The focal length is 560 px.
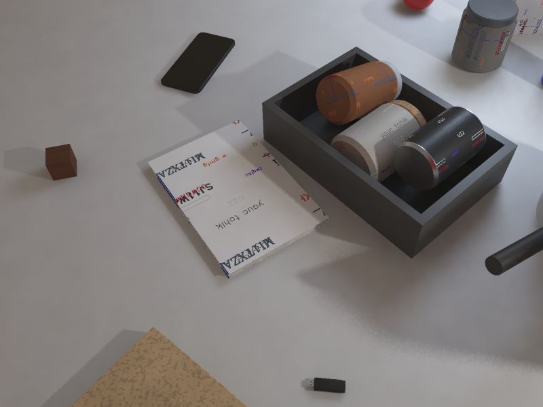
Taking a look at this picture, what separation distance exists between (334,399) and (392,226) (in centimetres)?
23.4

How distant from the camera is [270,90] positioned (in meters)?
0.949

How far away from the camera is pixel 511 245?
60.6 cm

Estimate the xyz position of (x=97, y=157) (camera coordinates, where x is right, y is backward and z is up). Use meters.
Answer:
(-0.269, -0.861, 0.071)

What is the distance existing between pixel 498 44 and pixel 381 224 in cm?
40.3

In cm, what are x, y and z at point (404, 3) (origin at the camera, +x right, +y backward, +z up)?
(25.9, -107.9, 38.7)

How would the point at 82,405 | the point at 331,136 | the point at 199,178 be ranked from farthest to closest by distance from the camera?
the point at 331,136 → the point at 199,178 → the point at 82,405

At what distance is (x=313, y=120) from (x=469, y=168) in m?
0.251

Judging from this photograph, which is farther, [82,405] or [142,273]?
[142,273]

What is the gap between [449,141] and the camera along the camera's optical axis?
0.714 m

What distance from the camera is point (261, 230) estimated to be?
756 millimetres

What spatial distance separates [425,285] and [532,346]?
139mm

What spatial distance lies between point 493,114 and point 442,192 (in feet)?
0.654

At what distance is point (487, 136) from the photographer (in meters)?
0.772

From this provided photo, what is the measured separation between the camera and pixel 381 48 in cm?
101.4

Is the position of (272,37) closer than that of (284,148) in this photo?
No

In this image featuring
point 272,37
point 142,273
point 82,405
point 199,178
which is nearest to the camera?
point 82,405

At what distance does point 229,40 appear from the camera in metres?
1.026

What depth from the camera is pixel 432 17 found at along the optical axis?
1071 mm

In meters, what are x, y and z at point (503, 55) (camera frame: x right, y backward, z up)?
(0.393, -0.945, 0.251)

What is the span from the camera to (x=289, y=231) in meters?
0.753

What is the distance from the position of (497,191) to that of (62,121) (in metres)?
0.689

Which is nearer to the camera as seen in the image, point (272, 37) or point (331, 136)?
point (331, 136)
